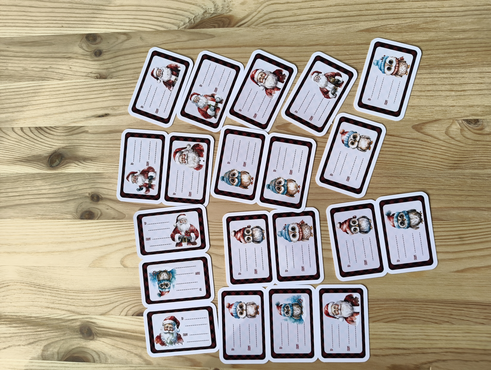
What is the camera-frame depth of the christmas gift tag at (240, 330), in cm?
34.6
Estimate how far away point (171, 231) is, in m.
0.35
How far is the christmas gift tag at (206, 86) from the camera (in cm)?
35.4
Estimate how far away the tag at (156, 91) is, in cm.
35.9
